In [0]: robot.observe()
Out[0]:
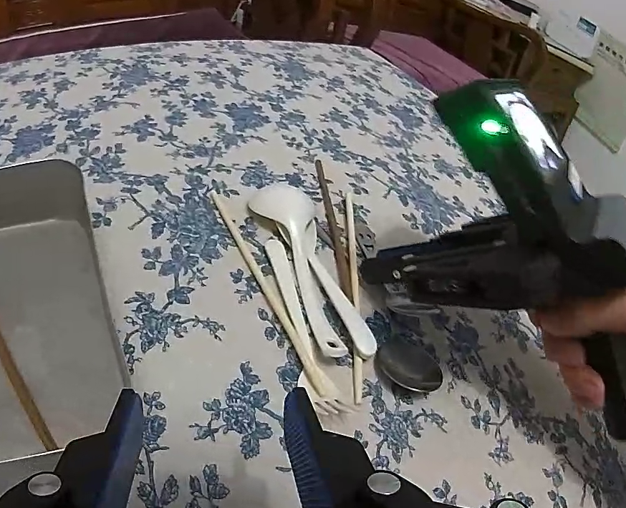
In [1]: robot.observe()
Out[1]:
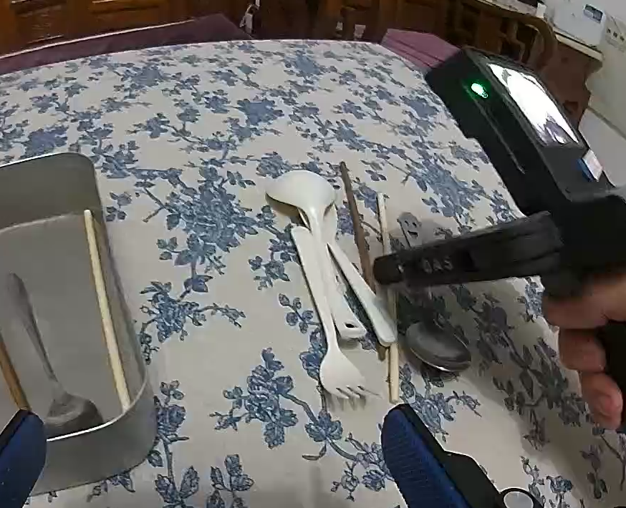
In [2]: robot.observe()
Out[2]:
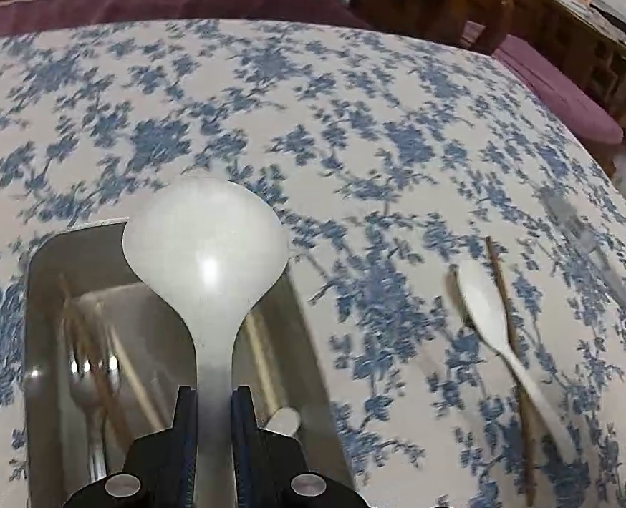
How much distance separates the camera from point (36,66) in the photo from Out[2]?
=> 375 mm
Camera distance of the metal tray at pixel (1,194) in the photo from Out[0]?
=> 252 mm
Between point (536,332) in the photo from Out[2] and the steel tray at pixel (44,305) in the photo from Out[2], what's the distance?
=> 325 mm
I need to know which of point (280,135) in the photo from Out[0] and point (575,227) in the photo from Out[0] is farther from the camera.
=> point (280,135) in the photo from Out[0]
